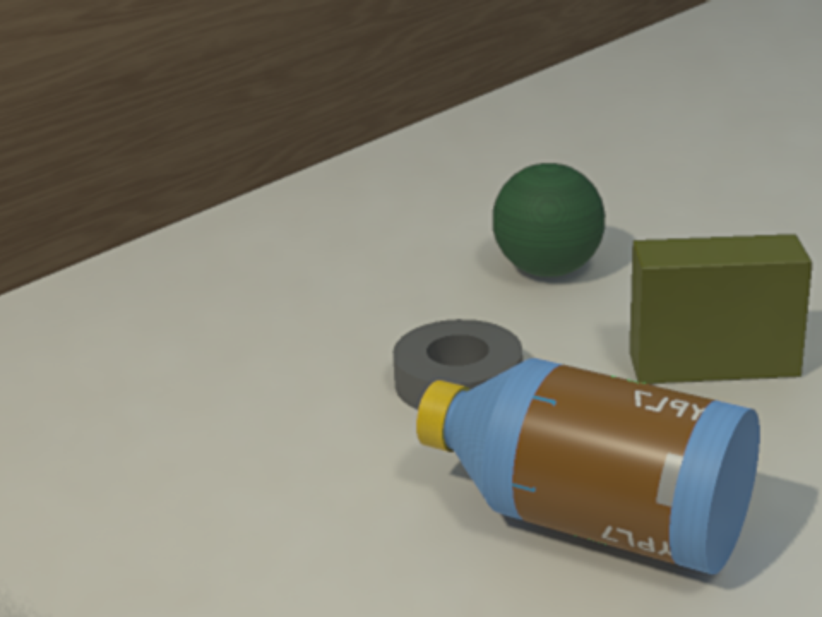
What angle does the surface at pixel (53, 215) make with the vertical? 0 deg
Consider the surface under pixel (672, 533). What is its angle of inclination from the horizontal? 86 deg
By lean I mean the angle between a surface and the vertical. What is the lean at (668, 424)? 70 deg
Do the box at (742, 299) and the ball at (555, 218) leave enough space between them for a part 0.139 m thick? nope
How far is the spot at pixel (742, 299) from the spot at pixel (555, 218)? 0.134 m
